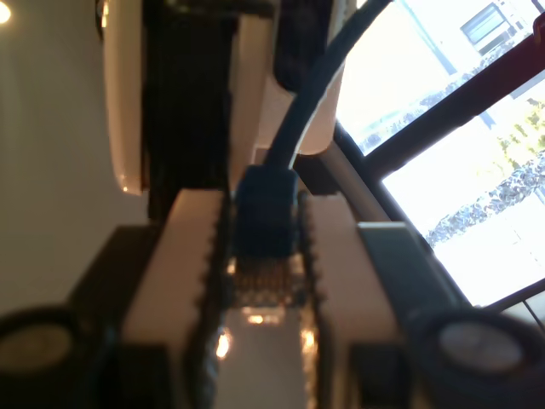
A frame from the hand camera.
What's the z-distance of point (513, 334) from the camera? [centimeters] 7.3 cm.
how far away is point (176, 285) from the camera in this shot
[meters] 0.085 m.
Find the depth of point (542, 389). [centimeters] 6.4 cm.
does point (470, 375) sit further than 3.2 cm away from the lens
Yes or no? Yes.
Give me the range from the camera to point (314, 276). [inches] 3.5 in.
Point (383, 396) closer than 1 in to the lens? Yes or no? No.
